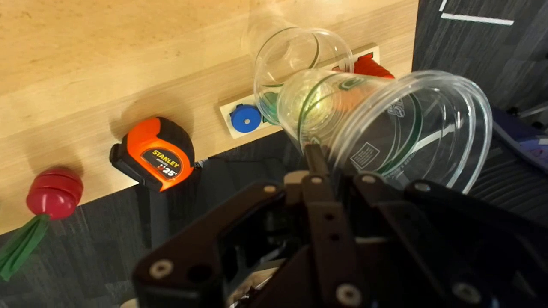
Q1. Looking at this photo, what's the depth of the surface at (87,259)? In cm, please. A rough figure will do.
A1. Estimated at 170 cm.

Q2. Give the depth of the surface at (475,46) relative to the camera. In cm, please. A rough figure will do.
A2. Roughly 156 cm from the viewpoint.

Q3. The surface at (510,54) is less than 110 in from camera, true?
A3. yes

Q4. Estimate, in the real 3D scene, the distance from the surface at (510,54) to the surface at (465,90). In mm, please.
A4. It comes to 1959 mm.

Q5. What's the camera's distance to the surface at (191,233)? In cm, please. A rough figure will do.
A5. Approximately 10 cm.

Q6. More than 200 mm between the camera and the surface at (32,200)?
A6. yes

